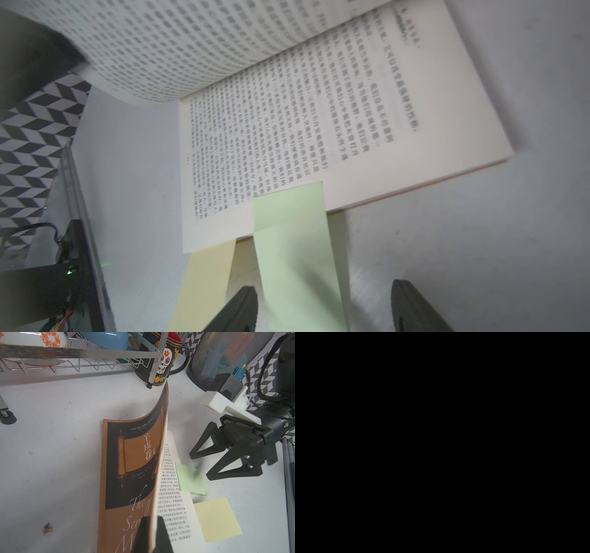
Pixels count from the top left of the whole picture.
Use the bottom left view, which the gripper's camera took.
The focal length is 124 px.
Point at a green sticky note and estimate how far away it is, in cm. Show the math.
Location: (190, 479)
Endpoints: (188, 492), (193, 468)
Size in the image = √((193 − 188)² + (492 − 468)²) = 25 px
Actual size ≈ 5.0 cm
Distance from the camera = focal length × actual size / size in the image = 124 × 5.0 / 25 = 24.8 cm
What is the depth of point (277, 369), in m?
0.19
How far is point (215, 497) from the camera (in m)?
0.24
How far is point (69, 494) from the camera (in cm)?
15.9
